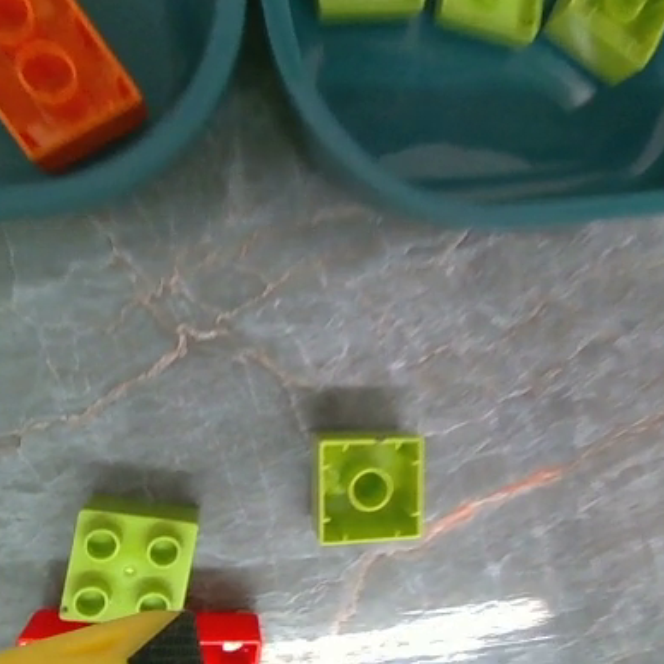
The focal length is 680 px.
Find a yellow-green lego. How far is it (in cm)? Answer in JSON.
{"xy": [502, 12], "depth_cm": 20.9}
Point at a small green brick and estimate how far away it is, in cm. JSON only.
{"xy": [132, 548], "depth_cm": 18.6}
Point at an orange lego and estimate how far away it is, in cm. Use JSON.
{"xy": [35, 55], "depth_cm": 16.4}
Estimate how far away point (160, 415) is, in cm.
20.3
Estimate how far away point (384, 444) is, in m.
0.204
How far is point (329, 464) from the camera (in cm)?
20.0
